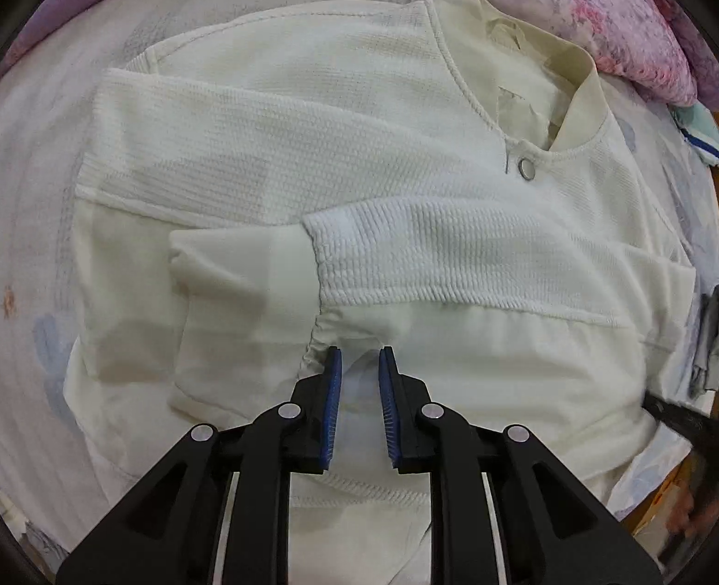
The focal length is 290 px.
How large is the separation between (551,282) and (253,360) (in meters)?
0.160

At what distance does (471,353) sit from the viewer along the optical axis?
12.6cm

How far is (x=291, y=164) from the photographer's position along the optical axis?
11.8 centimetres

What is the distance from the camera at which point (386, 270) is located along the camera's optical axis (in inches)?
4.74

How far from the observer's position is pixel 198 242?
0.372 ft

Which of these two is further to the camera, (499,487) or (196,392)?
(196,392)

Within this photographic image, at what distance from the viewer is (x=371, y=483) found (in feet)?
0.404

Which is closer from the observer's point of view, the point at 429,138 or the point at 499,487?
the point at 499,487

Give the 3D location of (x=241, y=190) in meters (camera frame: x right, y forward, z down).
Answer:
(-0.055, 0.116, -0.047)

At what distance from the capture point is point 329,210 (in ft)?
0.399

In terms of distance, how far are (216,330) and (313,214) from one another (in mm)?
71

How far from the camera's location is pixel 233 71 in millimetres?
112

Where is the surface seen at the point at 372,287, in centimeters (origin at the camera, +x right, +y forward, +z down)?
(0.6, 11.8, -0.2)

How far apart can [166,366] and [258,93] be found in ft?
0.497

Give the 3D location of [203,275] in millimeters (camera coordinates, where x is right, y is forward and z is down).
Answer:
(-71, 113, -7)

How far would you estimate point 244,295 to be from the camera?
116mm

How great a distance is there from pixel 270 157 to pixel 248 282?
0.197 feet

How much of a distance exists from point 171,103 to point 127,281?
0.102m

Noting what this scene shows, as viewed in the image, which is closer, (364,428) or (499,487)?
(499,487)

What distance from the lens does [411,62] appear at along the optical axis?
124 mm

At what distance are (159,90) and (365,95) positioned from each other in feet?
0.414
